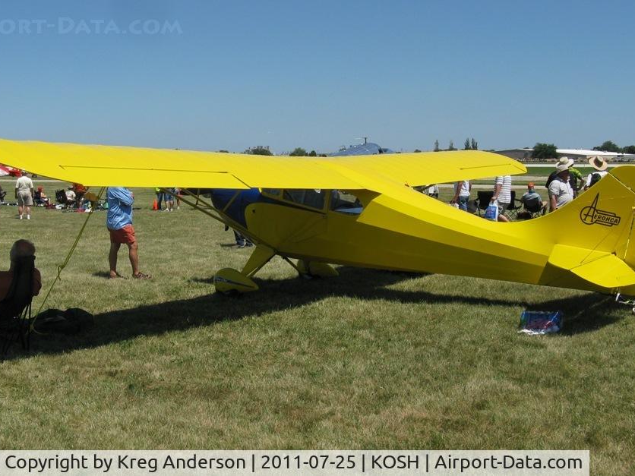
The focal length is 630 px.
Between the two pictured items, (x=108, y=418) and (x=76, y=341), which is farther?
(x=76, y=341)

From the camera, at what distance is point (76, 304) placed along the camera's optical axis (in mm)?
7500

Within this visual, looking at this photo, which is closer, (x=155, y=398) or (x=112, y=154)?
(x=155, y=398)

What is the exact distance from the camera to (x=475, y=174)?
33.5 feet

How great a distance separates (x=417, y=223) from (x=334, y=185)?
1025 mm

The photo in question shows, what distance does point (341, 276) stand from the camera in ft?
30.4

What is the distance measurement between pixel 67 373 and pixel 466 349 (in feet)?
11.2

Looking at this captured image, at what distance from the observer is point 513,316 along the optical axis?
21.9 ft

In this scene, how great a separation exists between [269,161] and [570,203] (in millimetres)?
3535

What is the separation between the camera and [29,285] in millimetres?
5337

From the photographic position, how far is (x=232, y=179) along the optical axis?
634cm

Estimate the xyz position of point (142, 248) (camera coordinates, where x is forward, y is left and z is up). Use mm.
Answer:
(12136, 3401, -206)

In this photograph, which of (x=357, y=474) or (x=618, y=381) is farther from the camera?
(x=618, y=381)

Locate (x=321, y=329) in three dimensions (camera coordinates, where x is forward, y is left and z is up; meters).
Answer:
(6.36, -0.04, -0.93)

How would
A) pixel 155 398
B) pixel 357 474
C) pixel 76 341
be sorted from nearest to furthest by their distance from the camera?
pixel 357 474, pixel 155 398, pixel 76 341

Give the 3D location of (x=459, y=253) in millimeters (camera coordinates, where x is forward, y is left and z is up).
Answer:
(6696, -1502, -161)

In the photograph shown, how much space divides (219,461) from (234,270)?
421 cm

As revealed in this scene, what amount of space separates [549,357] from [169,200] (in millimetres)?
18466

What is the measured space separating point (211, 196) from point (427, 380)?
445 centimetres

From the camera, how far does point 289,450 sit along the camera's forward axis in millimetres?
3825

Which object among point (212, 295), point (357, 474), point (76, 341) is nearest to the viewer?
point (357, 474)

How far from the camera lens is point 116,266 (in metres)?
9.75

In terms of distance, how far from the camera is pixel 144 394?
15.4 feet
